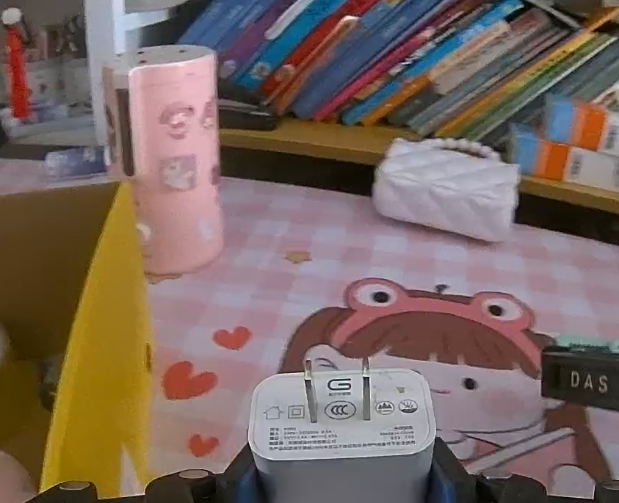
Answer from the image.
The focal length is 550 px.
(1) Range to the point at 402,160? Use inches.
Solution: About 18.5 inches.
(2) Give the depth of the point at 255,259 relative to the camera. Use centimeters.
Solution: About 43.0 centimeters.
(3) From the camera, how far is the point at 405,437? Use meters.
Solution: About 0.109 meters.
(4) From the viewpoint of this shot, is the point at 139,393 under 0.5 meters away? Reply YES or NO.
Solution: YES.
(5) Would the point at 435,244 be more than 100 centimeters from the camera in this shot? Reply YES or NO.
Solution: NO.
